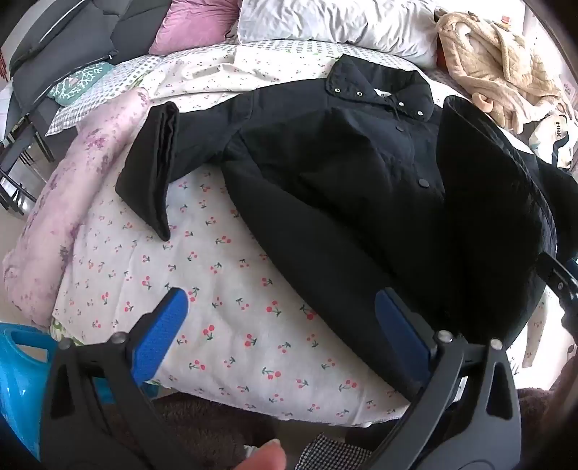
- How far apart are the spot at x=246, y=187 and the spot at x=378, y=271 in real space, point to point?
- 16.8 centimetres
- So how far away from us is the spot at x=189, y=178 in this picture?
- 30.7 centimetres
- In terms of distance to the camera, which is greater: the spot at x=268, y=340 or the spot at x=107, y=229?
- The spot at x=107, y=229
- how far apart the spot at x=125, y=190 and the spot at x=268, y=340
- 28.7 centimetres
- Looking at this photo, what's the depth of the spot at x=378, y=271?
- 19.3 centimetres
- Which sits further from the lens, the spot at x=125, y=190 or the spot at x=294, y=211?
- The spot at x=125, y=190
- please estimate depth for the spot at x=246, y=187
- 25.2 centimetres
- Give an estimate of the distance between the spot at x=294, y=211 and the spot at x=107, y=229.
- 29.2 centimetres
